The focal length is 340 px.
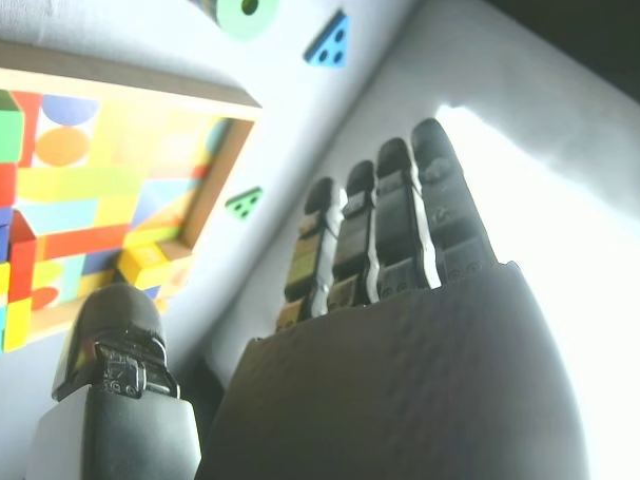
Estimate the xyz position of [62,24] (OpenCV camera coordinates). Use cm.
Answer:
(-11.1, -9.3, 14.9)

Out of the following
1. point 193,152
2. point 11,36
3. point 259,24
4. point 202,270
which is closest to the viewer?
point 11,36

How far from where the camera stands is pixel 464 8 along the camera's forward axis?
27.8 cm

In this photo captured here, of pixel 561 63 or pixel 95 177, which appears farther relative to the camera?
pixel 561 63

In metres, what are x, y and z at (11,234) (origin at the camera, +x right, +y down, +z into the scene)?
(-0.149, -0.003, 0.168)

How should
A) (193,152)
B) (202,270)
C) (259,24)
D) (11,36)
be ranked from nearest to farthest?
(11,36) → (259,24) → (193,152) → (202,270)

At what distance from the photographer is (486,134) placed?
277 mm

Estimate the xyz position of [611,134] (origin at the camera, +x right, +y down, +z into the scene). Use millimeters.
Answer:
(214, -78, 241)

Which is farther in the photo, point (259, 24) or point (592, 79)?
point (592, 79)

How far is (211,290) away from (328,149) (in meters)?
0.190

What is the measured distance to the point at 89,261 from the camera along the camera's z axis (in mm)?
230

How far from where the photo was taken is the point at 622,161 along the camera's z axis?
23.9 cm

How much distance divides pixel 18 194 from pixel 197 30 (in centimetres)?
12.6

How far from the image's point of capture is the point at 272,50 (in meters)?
0.227

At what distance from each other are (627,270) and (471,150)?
0.148m

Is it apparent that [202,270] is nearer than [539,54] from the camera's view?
No

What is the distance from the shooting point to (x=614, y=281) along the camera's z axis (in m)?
0.249

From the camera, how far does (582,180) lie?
0.252m

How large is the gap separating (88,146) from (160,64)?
2.28 inches

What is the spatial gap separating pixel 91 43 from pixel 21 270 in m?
0.118

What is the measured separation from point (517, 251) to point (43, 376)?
398 millimetres

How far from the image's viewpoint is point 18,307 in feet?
0.628

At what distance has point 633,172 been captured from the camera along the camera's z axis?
0.237m
